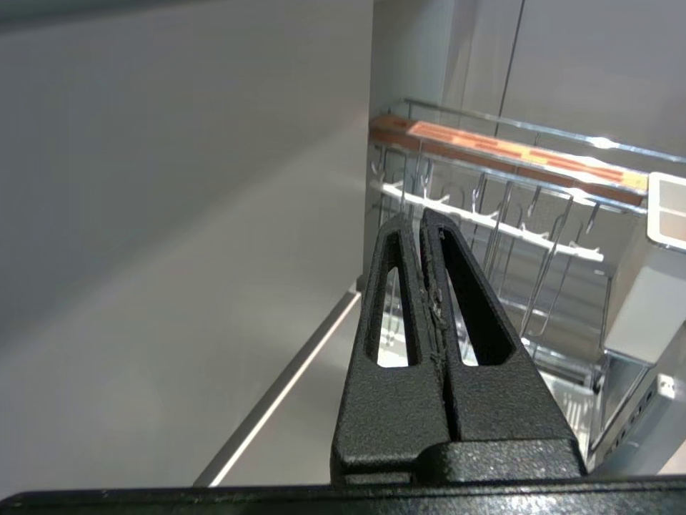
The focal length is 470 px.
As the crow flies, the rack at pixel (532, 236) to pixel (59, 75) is 50 cm.
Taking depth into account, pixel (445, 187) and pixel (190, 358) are 42 cm apart.
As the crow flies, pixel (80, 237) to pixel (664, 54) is 71 cm.
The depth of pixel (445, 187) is 61 cm.
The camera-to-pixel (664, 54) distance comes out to 59 cm.
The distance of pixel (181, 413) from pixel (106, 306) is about 12 cm.
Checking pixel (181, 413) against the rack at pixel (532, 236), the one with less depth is pixel (181, 413).
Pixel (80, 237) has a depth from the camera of 21 cm.
